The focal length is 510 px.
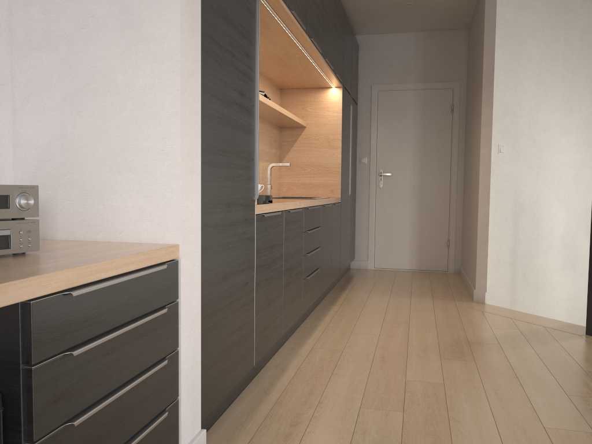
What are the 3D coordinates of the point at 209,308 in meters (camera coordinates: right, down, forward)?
(-0.31, 0.31, 1.81)

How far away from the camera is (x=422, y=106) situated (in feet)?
19.0

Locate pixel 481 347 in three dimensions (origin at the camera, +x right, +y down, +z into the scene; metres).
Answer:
(1.10, 0.74, 3.04)

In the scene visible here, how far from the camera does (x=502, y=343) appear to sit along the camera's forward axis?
3117mm

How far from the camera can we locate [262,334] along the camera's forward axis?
8.05 feet

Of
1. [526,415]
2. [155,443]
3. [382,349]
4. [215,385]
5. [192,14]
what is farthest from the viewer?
[382,349]

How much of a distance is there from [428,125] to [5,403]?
17.7 ft

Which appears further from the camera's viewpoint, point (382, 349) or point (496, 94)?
point (496, 94)

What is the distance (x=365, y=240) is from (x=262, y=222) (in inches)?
147

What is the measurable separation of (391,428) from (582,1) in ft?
14.7

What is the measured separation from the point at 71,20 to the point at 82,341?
1.05 m

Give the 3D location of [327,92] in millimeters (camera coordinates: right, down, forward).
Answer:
(295, -1213, 4793)

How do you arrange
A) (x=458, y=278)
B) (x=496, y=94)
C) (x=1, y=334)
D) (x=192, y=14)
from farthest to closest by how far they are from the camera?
(x=458, y=278) → (x=496, y=94) → (x=192, y=14) → (x=1, y=334)

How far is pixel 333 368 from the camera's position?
265 centimetres

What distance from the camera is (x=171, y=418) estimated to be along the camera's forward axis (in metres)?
1.55

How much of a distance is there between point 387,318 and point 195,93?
2536 mm

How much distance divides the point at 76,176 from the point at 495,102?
3492mm

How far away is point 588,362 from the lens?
2784 millimetres

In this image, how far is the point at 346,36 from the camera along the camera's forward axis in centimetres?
488

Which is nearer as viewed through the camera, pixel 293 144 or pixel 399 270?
pixel 293 144

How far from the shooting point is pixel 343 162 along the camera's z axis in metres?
4.91

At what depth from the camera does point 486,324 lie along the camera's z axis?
356 cm
